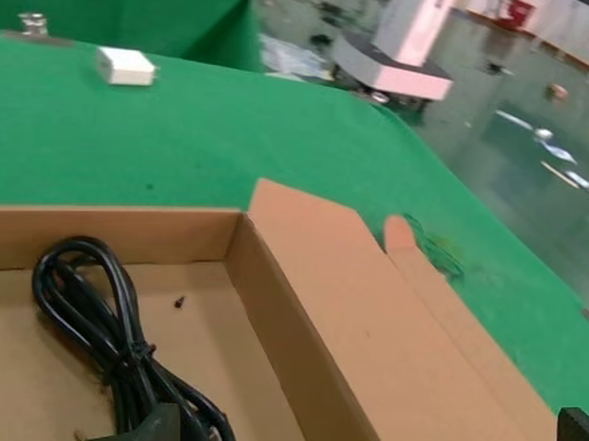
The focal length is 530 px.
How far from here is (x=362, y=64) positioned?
3.05 meters

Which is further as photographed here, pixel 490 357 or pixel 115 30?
pixel 115 30

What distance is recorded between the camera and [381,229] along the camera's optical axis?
58.0cm

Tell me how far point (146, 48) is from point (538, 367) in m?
1.06

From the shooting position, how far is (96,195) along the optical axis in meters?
0.46

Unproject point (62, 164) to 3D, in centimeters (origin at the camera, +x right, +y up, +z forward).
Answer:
(-20.3, 5.0, 48.0)

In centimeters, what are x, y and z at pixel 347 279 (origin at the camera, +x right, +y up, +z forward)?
(4.3, -4.7, 42.7)

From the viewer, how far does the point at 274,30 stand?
370.0 cm

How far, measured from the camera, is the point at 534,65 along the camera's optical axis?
6.01m

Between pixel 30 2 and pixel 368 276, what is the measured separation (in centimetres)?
95.2

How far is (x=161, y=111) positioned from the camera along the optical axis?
617 mm

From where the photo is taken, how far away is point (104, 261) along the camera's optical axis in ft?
1.13

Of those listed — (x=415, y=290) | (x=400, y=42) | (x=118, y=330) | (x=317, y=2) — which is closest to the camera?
(x=118, y=330)

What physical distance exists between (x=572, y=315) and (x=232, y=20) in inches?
40.09

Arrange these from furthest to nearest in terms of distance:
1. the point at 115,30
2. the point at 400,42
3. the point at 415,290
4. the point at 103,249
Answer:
the point at 400,42 → the point at 115,30 → the point at 415,290 → the point at 103,249

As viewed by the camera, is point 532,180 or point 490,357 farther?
point 532,180

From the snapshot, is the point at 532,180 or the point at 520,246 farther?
the point at 532,180

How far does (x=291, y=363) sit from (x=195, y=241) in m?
0.12

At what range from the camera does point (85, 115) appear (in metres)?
0.56

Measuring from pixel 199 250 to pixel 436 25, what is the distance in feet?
9.79

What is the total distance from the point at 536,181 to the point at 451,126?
2.165ft

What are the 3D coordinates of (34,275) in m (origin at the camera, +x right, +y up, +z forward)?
(-0.160, -0.033, 0.341)

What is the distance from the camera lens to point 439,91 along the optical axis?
327.2 cm
